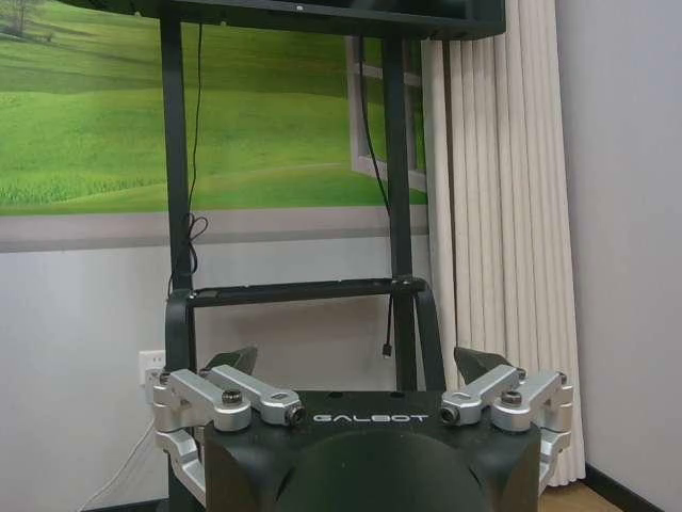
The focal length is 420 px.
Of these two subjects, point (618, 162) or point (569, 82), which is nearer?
point (618, 162)

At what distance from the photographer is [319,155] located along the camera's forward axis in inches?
43.32

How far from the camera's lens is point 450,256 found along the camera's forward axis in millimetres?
1033

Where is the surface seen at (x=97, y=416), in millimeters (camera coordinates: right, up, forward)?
(-578, -379, 1005)

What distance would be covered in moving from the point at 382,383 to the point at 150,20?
3.584 ft

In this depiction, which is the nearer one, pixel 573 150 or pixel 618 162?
pixel 618 162

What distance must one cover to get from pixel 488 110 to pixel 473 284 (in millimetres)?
439

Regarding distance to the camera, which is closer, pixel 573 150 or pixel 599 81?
pixel 599 81

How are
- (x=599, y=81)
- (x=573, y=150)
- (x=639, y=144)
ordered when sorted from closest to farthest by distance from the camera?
(x=639, y=144) < (x=599, y=81) < (x=573, y=150)

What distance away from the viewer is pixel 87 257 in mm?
995

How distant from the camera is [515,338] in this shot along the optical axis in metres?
1.056

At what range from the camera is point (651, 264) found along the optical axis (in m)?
0.909

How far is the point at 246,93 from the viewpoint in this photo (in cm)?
106.0

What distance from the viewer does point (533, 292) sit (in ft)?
3.488

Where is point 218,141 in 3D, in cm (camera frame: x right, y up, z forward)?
(-29.5, 30.0, 105.0)

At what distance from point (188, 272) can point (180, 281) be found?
0.94 inches

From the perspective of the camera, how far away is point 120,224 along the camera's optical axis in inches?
39.69

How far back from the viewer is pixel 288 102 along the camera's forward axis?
1.081 meters

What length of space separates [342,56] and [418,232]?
514 mm

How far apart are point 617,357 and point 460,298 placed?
40.4cm

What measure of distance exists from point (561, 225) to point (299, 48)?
2.700 feet

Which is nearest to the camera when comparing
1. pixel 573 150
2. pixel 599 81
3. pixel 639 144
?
pixel 639 144

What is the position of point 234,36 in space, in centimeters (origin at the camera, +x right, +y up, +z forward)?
(-25.6, 56.7, 105.0)
